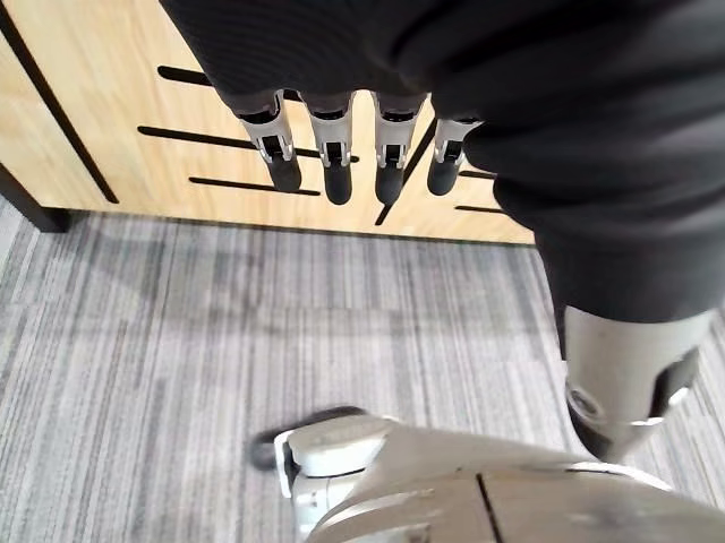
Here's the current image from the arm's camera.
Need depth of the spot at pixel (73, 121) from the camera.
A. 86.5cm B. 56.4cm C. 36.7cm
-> C
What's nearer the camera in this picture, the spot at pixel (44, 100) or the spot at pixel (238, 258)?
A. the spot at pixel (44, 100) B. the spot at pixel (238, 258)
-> A
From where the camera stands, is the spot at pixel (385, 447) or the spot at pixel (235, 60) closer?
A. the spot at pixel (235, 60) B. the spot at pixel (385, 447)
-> A
